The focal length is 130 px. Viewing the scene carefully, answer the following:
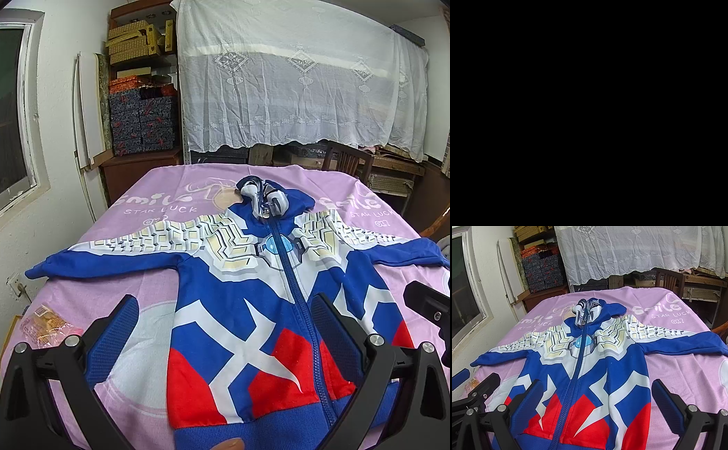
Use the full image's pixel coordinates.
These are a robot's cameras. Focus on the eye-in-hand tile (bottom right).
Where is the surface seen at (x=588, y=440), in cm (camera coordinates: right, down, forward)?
(-0.5, 15.5, 15.5)

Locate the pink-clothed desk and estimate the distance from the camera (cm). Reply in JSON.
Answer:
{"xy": [694, 379], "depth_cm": 21.2}

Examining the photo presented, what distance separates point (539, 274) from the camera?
1426mm

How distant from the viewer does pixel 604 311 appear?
1.482 ft

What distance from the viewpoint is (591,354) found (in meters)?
0.339

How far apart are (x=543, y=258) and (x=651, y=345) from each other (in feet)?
5.164

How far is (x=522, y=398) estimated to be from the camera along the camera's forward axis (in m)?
0.078

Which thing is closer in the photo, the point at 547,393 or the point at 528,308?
the point at 547,393

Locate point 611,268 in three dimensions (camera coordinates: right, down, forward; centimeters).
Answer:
(20.0, -67.6, 112.6)

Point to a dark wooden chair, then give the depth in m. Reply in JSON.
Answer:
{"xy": [670, 278], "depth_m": 0.857}

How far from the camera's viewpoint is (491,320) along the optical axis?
1.082 m

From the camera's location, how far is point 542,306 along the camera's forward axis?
77.0cm

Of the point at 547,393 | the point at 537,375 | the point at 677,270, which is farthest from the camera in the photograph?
the point at 677,270

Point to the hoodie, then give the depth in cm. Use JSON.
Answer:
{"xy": [586, 375], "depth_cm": 28.2}

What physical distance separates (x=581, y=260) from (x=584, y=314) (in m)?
0.910

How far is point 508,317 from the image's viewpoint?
51.23 inches

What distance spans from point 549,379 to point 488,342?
1189 mm

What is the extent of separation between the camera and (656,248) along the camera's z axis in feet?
3.007

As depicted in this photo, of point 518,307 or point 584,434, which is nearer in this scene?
point 584,434

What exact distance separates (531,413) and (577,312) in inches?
15.93
